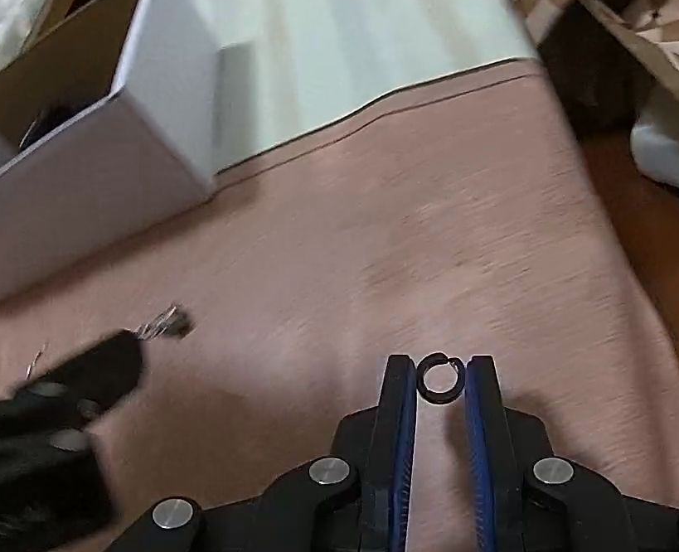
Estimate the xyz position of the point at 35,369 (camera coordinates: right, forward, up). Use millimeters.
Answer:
(-156, 223, -48)

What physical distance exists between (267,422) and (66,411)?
76 mm

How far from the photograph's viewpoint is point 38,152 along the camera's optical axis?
0.176 metres

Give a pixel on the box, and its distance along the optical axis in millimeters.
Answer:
[54,184], 192 millimeters

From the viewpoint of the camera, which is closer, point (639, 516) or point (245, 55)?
point (639, 516)

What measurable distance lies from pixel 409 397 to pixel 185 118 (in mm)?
164

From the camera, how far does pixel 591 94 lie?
57.8cm

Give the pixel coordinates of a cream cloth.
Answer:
(352,10)

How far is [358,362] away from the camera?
164mm

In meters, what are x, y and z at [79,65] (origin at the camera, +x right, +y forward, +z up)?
(-0.165, 0.264, 0.121)

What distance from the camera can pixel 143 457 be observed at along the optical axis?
0.179 meters

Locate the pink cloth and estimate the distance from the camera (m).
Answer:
(427, 209), 0.179 m

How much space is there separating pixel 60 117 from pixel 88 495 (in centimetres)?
26.3

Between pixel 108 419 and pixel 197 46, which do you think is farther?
pixel 197 46

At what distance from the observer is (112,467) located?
0.183m

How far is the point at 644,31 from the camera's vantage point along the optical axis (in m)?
0.490

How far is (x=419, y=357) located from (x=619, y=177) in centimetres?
58.7

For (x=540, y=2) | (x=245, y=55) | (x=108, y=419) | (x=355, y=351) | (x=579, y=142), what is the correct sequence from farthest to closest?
(x=579, y=142) → (x=540, y=2) → (x=245, y=55) → (x=108, y=419) → (x=355, y=351)

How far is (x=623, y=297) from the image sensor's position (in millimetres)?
146

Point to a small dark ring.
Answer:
[441,379]

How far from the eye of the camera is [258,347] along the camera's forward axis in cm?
18.0
